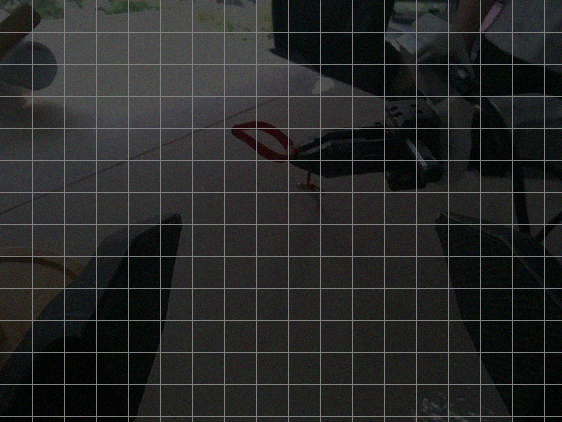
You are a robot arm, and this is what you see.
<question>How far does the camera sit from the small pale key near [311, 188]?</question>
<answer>Approx. 36.7 centimetres.</answer>
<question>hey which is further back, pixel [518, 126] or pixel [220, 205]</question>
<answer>Pixel [220, 205].</answer>
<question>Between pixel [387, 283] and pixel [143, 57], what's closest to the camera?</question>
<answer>Pixel [387, 283].</answer>
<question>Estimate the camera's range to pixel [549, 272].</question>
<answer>Approx. 6.5 centimetres.</answer>
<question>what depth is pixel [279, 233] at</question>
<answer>Approx. 30.8 centimetres.</answer>
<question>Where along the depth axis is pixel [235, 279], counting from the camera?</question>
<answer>Approx. 26.1 centimetres.</answer>
